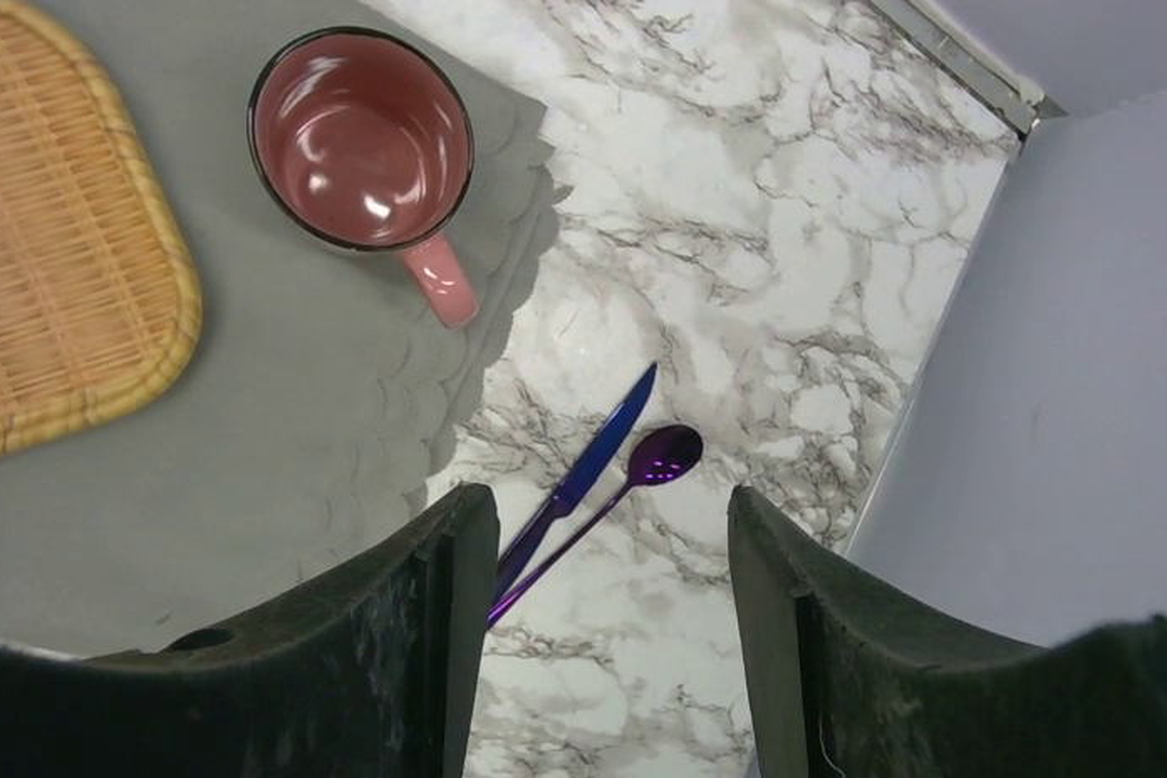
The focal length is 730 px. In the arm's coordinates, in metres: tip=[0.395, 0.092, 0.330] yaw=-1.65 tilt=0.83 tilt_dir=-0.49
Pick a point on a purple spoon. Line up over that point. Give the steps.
Purple spoon: at (664, 460)
Where the gripper would land: (425, 378)
Gap right in the image: about 0.149 m
Gap up in the image: about -0.060 m
Image right, in the arm's axes = (cos(yaw), sin(yaw)) = (cos(-1.65), sin(-1.65)) = (-0.079, -0.997)
Image up, in the arm's axes = (-sin(yaw), cos(yaw)) = (0.997, -0.079)
Move = gap right * image right + gap up * image up = 0.149 * (-0.079, -0.997) + (-0.060) * (0.997, -0.079) = (-0.072, -0.144) m
Goal = tip + move = (0.395, 0.092) + (-0.072, -0.144) = (0.323, -0.052) m
Distance to move = sqrt((-0.072)^2 + (-0.144)^2) = 0.161 m
Lined up to begin with (within 0.02 m)? 0.161 >= 0.02, so no
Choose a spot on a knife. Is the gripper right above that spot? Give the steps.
Knife: at (599, 451)
Where the gripper would land: (425, 378)
Gap right in the image: about 0.110 m
Gap up in the image: about -0.054 m
Image right, in the arm's axes = (cos(yaw), sin(yaw)) = (cos(-1.65), sin(-1.65)) = (-0.079, -0.997)
Image up, in the arm's axes = (-sin(yaw), cos(yaw)) = (0.997, -0.079)
Move = gap right * image right + gap up * image up = 0.110 * (-0.079, -0.997) + (-0.054) * (0.997, -0.079) = (-0.063, -0.105) m
Goal = tip + move = (0.395, 0.092) + (-0.063, -0.105) = (0.332, -0.013) m
Distance to move = sqrt((-0.063)^2 + (-0.105)^2) = 0.122 m
Lined up (within 0.02 m)? 0.122 >= 0.02, so no
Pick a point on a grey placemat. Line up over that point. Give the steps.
Grey placemat: at (111, 537)
Where the gripper would land: (425, 378)
Gap right in the image: about -0.165 m
Gap up in the image: about -0.075 m
Image right, in the arm's axes = (cos(yaw), sin(yaw)) = (cos(-1.65), sin(-1.65)) = (-0.079, -0.997)
Image up, in the arm's axes = (-sin(yaw), cos(yaw)) = (0.997, -0.079)
Move = gap right * image right + gap up * image up = -0.165 * (-0.079, -0.997) + (-0.075) * (0.997, -0.079) = (-0.062, 0.170) m
Goal = tip + move = (0.395, 0.092) + (-0.062, 0.170) = (0.333, 0.262) m
Distance to move = sqrt((-0.062)^2 + 0.170^2) = 0.181 m
Lined up to begin with (within 0.02 m)? 0.181 >= 0.02, so no
